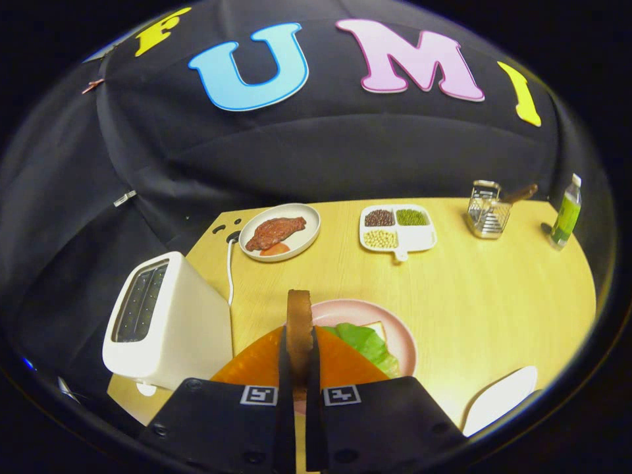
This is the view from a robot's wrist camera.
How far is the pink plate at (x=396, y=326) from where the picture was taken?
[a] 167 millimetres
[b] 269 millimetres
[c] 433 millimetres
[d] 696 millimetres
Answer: [b] 269 millimetres
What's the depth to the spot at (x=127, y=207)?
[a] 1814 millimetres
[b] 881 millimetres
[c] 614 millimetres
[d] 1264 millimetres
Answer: [c] 614 millimetres
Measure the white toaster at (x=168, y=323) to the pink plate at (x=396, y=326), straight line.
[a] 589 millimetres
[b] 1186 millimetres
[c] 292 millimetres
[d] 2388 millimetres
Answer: [c] 292 millimetres
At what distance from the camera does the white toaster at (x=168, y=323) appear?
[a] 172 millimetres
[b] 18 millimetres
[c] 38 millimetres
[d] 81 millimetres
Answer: [a] 172 millimetres
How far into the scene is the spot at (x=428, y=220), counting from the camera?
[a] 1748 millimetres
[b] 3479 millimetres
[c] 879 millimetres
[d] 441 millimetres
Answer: [d] 441 millimetres
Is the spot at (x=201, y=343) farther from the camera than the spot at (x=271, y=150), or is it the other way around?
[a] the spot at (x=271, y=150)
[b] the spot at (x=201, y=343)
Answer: [a] the spot at (x=271, y=150)
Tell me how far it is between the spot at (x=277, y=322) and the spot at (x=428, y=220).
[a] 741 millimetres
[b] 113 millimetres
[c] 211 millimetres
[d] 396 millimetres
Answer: [d] 396 millimetres
